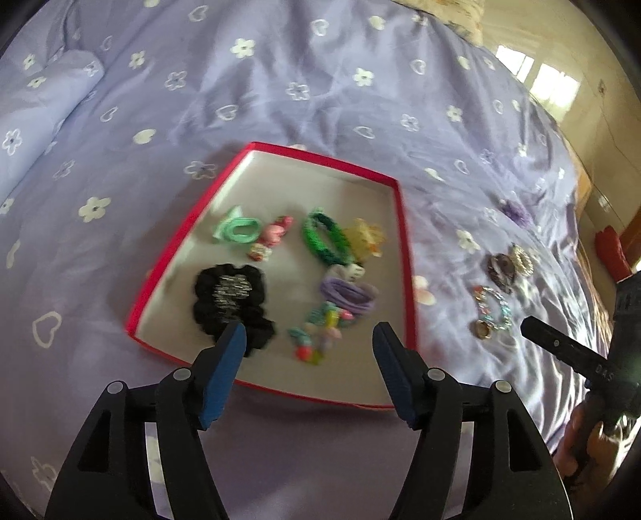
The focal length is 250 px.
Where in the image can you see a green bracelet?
[323,237]

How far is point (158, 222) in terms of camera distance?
0.706ft

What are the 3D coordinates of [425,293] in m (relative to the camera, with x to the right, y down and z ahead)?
(0.120, 0.032, 0.237)

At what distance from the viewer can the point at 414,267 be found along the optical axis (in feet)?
0.85

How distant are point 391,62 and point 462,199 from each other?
1.075 feet

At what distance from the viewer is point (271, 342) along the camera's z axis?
0.18 m

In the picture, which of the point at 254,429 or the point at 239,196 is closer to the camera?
the point at 254,429

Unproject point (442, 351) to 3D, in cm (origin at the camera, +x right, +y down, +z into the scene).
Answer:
(12.2, 8.1, 19.5)

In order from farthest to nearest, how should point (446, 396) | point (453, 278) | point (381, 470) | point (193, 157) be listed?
1. point (193, 157)
2. point (453, 278)
3. point (381, 470)
4. point (446, 396)

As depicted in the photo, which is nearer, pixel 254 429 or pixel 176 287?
pixel 254 429

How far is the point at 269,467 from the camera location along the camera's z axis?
0.11 m

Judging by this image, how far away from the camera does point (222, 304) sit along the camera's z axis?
0.570ft

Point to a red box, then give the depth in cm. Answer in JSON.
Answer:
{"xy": [403, 241], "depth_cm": 25.1}

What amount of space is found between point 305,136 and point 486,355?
397mm

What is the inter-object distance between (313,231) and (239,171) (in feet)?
0.43

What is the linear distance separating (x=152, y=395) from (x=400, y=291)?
0.22 m

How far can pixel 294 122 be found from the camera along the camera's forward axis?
369 millimetres

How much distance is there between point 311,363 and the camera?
0.577 feet

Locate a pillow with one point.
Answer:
(44, 108)

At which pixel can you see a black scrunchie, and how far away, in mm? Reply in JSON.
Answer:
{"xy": [228, 299], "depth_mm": 176}

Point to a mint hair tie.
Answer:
[236, 230]

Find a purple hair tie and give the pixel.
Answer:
(351,294)

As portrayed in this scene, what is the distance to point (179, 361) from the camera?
136 millimetres
